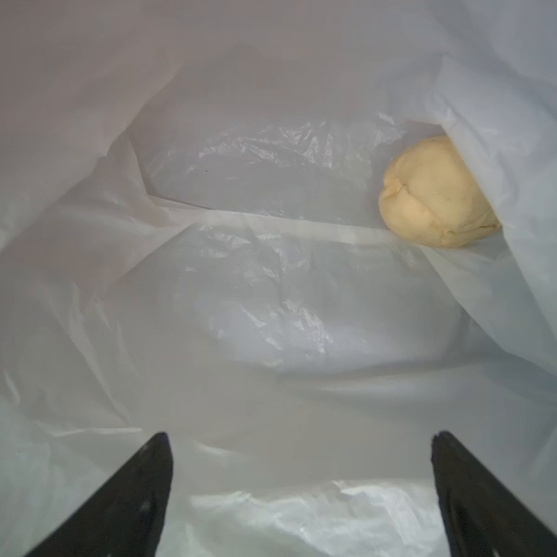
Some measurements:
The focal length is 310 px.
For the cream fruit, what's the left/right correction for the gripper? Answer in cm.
right 7.9 centimetres

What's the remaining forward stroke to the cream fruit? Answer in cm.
12.6 centimetres

